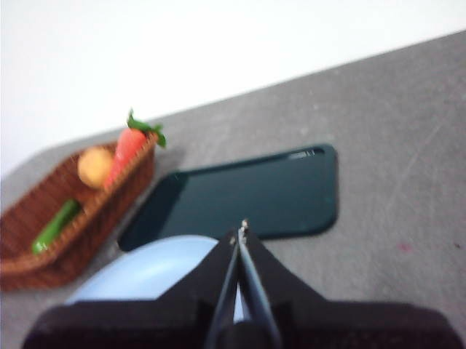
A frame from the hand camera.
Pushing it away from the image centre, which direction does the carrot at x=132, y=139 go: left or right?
Left
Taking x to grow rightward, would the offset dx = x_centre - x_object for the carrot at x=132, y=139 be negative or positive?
Positive
